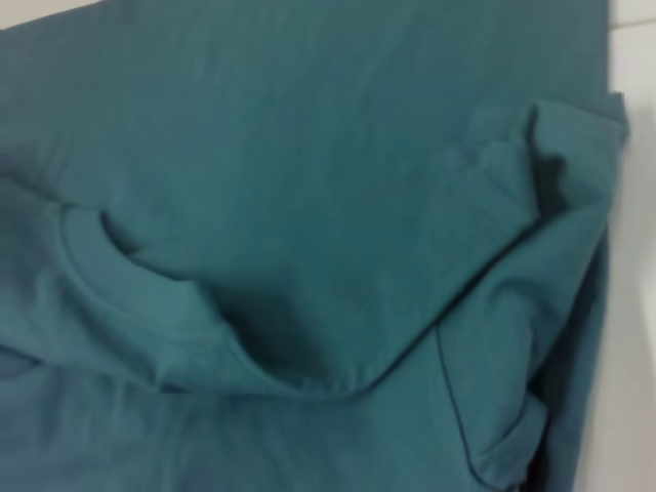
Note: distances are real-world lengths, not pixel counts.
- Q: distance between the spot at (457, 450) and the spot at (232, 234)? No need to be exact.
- ~17 cm
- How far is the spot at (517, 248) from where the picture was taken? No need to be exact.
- ~27 cm
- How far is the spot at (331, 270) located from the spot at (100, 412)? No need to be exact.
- ~13 cm
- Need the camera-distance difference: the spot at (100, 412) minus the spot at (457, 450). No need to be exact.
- ~7 cm
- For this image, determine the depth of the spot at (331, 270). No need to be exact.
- ~30 cm
